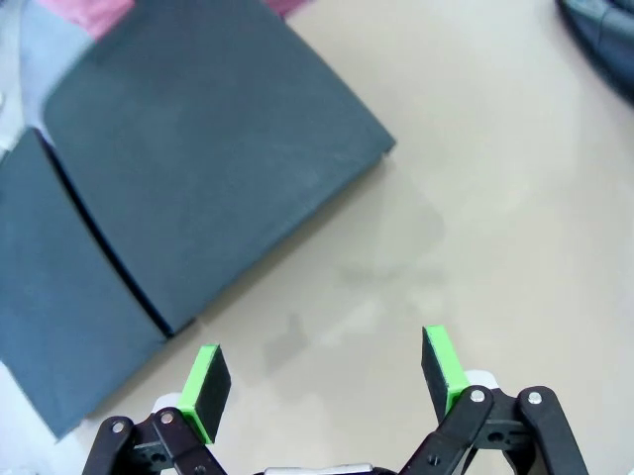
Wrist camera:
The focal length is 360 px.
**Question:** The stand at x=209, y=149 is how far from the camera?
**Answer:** 245 mm

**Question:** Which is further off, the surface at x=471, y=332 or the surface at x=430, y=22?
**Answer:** the surface at x=430, y=22

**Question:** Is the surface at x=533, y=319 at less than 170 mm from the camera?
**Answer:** no

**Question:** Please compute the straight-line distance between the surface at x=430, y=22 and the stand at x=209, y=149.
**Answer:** 260 mm

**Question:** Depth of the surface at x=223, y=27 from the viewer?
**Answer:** 237 mm

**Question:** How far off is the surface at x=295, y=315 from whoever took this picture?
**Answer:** 299 mm

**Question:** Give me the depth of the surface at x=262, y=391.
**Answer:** 295 mm

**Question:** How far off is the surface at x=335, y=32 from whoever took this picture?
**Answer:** 329 mm

